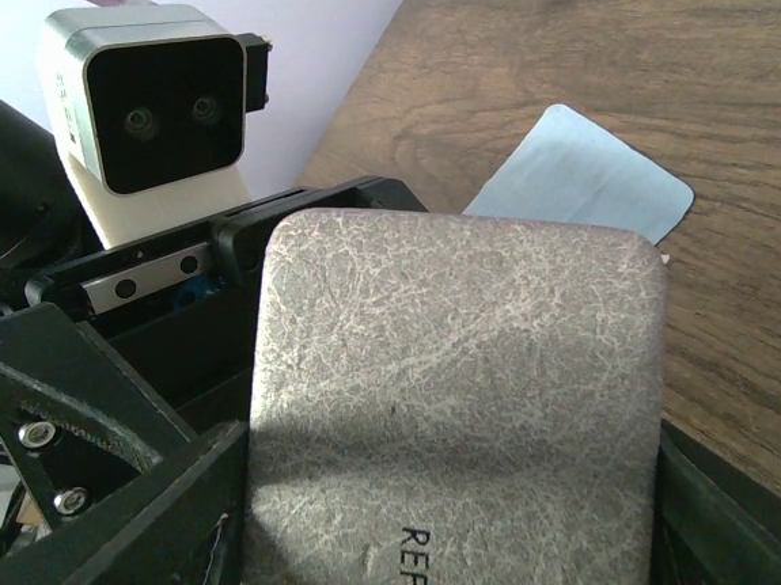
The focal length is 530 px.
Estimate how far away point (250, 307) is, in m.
0.184
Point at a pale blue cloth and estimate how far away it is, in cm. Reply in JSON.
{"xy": [568, 174], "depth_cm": 31.2}
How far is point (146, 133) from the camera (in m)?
0.139
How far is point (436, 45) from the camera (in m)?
0.540
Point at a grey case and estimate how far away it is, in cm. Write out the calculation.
Location: (457, 411)
Edges: (252, 394), (659, 417)
Span in the image = √((659 - 252)² + (417 - 394)²) = 408 px
True span ≈ 6.4 cm
Depth = focal length · true span / span in the image = 530 · 6.4 / 408 = 8.3 cm
